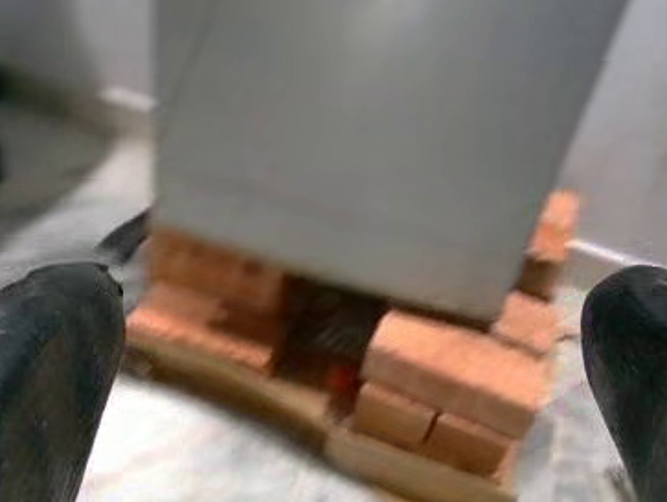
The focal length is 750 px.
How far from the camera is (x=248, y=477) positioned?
964 mm

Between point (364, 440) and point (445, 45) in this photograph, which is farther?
point (364, 440)

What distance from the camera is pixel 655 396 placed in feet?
0.273

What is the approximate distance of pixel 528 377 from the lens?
90.4 centimetres

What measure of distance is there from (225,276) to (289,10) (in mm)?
406

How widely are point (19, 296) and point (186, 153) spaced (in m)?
0.865

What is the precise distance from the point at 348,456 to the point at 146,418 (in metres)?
0.283

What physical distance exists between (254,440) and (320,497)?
12.0 centimetres

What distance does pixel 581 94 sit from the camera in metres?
0.795

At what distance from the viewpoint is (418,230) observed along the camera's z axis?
0.893 m

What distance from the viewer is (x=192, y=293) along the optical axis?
110.2cm

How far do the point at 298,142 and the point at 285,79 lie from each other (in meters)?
0.073

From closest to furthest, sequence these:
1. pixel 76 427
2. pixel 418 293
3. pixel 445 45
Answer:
pixel 76 427 < pixel 445 45 < pixel 418 293

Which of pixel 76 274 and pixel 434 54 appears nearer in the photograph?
pixel 76 274

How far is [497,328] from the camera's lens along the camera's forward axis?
0.959 meters

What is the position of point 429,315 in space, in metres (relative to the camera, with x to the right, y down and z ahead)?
(0.123, 0.083, 0.959)

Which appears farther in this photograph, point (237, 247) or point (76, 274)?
point (237, 247)

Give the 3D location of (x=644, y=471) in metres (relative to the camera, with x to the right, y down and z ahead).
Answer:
(0.036, 0.026, 0.086)

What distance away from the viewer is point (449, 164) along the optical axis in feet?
2.795

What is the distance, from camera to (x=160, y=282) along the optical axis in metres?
1.108

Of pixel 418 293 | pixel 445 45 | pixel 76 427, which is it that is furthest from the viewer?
pixel 418 293

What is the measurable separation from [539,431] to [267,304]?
440 millimetres

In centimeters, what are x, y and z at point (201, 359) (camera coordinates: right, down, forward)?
(-18.0, 14.9, 101.3)
